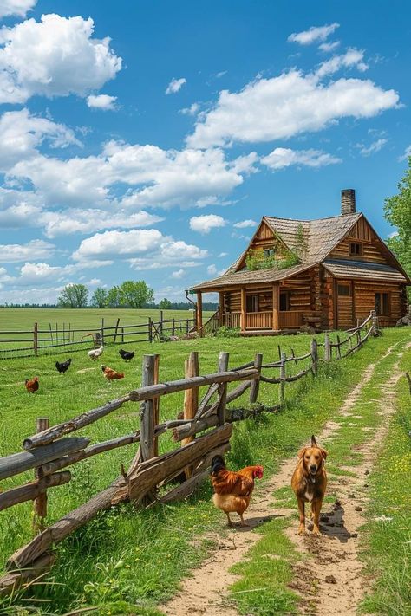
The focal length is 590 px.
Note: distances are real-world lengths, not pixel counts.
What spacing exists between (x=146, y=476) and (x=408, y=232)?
47775 mm

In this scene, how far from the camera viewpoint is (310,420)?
12.9 meters

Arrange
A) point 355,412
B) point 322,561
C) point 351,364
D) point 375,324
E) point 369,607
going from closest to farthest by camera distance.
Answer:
point 369,607, point 322,561, point 355,412, point 351,364, point 375,324

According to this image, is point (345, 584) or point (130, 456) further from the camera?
point (130, 456)

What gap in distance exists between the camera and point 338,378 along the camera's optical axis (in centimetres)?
1812

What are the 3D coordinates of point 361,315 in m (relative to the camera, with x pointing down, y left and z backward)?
(0.49, -9.69, -36.47)

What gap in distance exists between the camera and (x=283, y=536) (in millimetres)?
6324

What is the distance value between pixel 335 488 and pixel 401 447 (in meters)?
2.55

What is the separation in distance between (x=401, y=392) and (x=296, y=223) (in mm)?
25922

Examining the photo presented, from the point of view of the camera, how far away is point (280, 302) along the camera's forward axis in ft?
120

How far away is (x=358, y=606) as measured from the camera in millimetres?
4902

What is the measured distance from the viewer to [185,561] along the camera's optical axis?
5.70 meters

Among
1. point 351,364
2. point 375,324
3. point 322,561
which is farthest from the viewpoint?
point 375,324

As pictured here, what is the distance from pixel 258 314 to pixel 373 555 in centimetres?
2835

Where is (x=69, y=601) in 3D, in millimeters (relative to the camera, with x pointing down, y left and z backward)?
(2323, 1072, -4629)

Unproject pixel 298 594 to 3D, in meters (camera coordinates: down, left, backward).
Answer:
(2.47, -0.80, -5.03)

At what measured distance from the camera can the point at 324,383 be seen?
16906mm

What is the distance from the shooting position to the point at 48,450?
5.01 metres

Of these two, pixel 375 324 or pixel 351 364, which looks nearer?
pixel 351 364

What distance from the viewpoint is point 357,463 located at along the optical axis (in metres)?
9.55

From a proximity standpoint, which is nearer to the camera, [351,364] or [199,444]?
[199,444]

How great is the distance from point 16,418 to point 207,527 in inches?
343

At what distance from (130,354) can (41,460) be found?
21.2m
